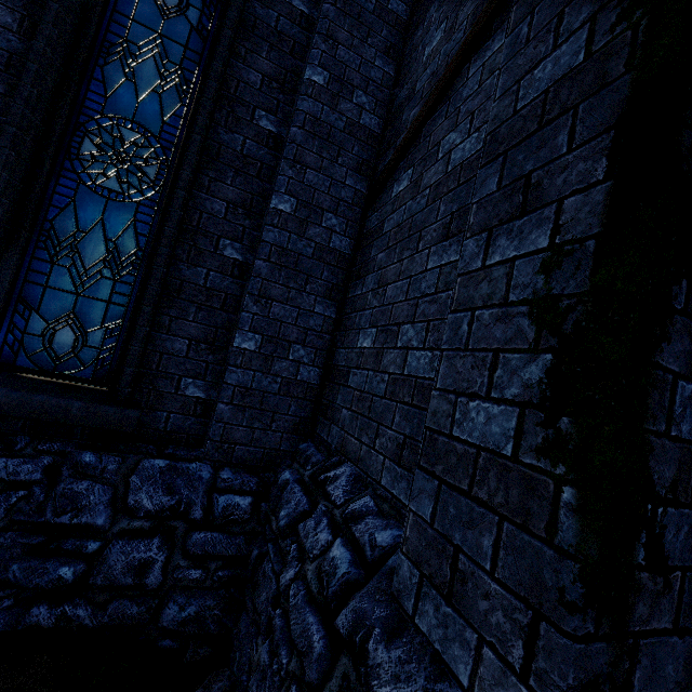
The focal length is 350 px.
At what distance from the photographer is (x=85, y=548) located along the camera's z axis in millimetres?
2648

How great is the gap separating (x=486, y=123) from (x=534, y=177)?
1.23 metres

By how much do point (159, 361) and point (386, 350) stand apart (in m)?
2.28

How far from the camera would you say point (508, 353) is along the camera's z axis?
128 centimetres

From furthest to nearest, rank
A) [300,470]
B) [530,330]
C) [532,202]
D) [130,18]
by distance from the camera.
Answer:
[130,18]
[300,470]
[532,202]
[530,330]

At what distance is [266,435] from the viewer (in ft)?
11.6

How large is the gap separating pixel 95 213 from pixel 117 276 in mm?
649

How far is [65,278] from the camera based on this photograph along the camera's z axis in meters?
3.41

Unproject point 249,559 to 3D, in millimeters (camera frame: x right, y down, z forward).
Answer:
(-837, 1847, 2992)

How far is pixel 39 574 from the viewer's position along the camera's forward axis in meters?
2.55

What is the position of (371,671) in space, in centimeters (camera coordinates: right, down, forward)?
(10, 126, 134)

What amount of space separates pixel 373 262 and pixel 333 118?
5.70ft

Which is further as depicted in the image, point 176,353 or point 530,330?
point 176,353

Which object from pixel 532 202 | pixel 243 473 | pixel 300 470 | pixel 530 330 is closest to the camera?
pixel 530 330

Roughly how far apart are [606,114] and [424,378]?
150 centimetres

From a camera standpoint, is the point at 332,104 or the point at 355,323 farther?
the point at 332,104

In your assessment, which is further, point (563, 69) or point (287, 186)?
point (287, 186)

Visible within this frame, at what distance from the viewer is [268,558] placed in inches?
106

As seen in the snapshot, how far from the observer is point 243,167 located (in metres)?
3.74

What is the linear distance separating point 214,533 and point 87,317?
2.46 metres

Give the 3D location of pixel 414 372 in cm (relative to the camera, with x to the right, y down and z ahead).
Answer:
(46, 18, 234)

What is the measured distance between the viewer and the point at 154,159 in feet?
12.1

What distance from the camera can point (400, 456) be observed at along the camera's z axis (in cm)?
224
